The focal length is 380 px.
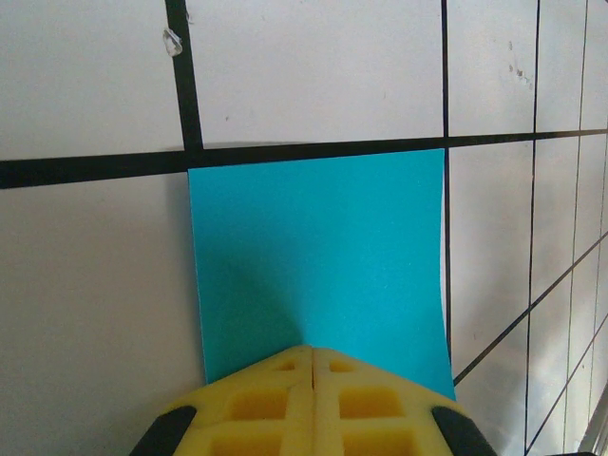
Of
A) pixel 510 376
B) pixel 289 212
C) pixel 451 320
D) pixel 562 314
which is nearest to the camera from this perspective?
pixel 289 212

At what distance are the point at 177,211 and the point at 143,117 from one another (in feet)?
0.057

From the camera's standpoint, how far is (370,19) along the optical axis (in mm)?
103

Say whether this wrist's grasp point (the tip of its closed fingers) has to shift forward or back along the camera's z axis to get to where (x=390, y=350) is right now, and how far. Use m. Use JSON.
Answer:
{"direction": "forward", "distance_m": 0.029}

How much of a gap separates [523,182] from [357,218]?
0.138 meters

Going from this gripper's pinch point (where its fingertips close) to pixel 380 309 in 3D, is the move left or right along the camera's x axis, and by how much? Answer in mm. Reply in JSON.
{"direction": "right", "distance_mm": 23}

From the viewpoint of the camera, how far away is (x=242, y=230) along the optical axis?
80mm

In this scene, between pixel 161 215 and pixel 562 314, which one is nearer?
pixel 161 215

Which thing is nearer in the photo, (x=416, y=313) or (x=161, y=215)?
(x=161, y=215)

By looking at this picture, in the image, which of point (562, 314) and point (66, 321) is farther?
point (562, 314)

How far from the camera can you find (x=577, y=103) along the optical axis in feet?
0.845

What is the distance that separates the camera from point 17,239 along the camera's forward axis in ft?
0.179

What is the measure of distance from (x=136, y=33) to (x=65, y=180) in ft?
0.090

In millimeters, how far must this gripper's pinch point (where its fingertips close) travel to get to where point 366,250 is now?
37

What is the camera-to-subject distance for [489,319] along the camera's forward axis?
0.592 ft

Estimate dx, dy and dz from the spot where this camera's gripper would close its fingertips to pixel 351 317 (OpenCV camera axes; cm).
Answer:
(1.3, -0.9, 1.4)

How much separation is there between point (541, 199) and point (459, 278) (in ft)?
0.359

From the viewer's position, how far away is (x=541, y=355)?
24.8cm

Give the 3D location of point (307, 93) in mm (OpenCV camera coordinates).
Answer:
(1, -33, 90)

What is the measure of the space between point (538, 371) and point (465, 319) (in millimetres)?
133

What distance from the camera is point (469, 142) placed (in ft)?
0.492

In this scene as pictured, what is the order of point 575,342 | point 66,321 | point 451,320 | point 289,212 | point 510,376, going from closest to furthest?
point 66,321
point 289,212
point 451,320
point 510,376
point 575,342

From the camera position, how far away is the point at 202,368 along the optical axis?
7.7cm

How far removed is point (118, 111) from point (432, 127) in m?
0.103

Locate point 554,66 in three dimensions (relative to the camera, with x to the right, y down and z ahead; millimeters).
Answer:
(147, -95, 217)

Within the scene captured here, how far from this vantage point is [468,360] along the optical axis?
0.550 ft

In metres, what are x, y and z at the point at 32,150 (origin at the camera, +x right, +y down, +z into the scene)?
(-0.040, -0.012, 0.055)
